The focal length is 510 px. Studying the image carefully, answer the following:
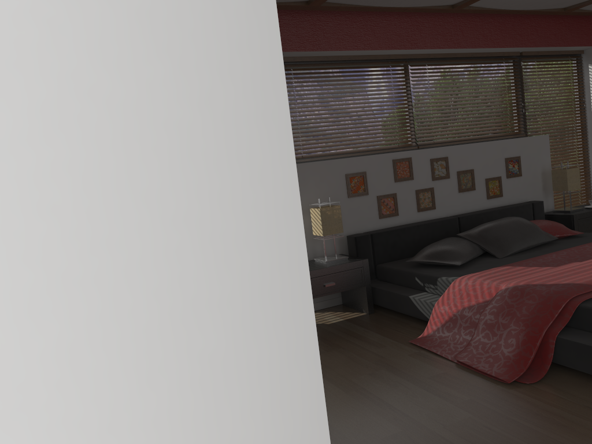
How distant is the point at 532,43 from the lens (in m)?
5.24

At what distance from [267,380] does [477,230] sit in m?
3.90

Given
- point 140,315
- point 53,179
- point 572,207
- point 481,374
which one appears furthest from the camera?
point 572,207

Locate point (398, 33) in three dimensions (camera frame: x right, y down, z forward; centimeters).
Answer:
(91, -168, 456)

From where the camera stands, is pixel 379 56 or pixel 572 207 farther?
pixel 572 207

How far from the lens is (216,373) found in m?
0.44

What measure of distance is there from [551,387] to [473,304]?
710mm

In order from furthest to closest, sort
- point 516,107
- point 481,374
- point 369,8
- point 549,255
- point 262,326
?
point 516,107 → point 369,8 → point 549,255 → point 481,374 → point 262,326

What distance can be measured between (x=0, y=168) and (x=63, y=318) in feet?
0.39

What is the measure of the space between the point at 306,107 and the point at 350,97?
0.50 metres

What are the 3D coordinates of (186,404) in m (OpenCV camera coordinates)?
(-0.09, 0.15, 0.43)

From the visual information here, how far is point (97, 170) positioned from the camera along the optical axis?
0.39m

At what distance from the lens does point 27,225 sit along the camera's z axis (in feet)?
1.23

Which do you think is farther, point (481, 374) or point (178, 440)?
point (481, 374)

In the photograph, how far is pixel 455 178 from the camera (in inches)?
187

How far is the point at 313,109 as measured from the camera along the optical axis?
4.45m

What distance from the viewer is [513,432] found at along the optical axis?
6.71ft

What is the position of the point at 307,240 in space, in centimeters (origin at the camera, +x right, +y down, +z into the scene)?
(9, 15, 414)

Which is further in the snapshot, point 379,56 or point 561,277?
point 379,56

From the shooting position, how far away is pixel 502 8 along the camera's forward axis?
183 inches

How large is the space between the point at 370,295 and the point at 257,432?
3.50m

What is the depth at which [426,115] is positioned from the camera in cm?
501

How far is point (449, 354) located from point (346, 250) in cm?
156
